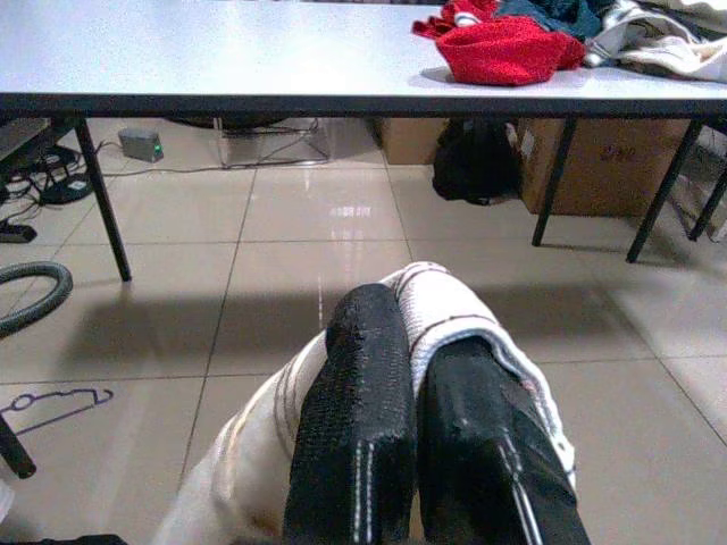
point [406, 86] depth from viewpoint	471 millimetres
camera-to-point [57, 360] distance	1054 millimetres
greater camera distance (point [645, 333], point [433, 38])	point [645, 333]
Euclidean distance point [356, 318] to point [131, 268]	1400 millimetres
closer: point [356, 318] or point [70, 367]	point [356, 318]
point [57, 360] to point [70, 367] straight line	43 millimetres
